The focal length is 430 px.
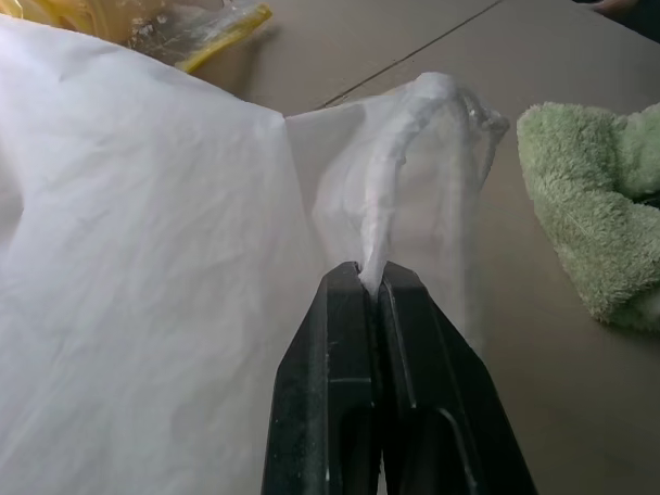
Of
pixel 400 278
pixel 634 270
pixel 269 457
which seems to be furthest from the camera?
pixel 634 270

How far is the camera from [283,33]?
11.80 inches

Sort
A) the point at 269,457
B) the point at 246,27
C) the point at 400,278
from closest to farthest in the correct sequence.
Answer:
the point at 269,457
the point at 400,278
the point at 246,27

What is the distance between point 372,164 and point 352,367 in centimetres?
5.0

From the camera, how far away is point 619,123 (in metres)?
0.23

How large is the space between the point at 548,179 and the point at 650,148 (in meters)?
0.05

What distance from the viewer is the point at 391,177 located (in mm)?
91

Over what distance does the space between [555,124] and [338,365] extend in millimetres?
221

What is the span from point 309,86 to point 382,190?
0.19m

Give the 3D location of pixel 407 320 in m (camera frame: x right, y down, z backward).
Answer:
(0.012, 0.012, -0.068)

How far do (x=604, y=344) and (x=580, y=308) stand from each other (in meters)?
0.02

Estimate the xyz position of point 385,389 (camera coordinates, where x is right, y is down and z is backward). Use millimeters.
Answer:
(8, 21, -64)

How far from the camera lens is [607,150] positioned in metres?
0.22

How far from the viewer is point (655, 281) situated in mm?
188

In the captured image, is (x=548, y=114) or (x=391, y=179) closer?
(x=391, y=179)

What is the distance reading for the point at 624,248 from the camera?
0.20 m

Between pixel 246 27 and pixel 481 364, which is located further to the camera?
pixel 246 27

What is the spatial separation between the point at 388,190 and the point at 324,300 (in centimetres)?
3.0

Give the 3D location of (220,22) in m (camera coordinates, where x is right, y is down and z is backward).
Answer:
(-0.070, -0.146, -0.276)

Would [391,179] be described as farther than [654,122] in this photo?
No

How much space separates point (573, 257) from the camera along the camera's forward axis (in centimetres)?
20.7

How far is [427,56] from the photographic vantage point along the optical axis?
1.063ft

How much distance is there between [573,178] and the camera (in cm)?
21.5
